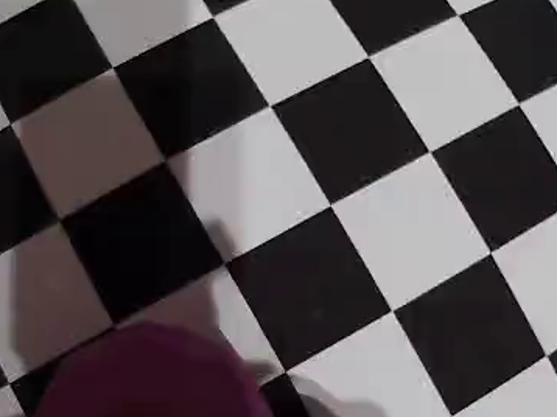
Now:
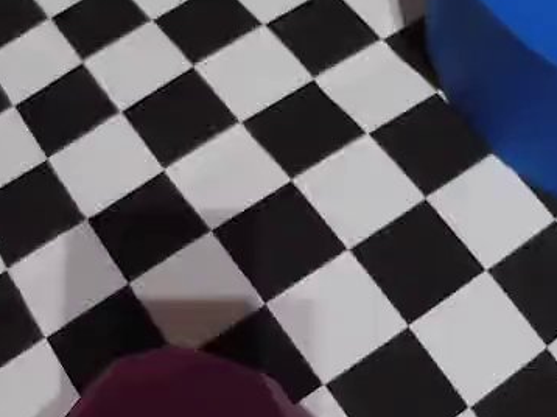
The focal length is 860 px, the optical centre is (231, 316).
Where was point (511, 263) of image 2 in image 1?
[486, 14]
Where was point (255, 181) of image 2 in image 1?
out of view
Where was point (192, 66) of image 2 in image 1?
out of view
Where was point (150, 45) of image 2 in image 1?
out of view
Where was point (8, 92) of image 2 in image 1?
out of view
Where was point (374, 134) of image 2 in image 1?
out of view
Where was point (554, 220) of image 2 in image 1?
out of view
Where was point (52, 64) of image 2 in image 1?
out of view
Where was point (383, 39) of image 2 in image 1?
out of view
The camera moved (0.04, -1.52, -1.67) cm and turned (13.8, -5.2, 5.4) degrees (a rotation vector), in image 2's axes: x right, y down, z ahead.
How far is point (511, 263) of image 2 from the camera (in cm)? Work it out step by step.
In image 1: (486, 14)
Lens distortion: too large to triangulate
Estimated depth ≈ 16.7 cm
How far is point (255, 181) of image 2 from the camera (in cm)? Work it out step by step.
In image 1: out of view, so can't triangulate
Estimated depth ≈ 18.1 cm
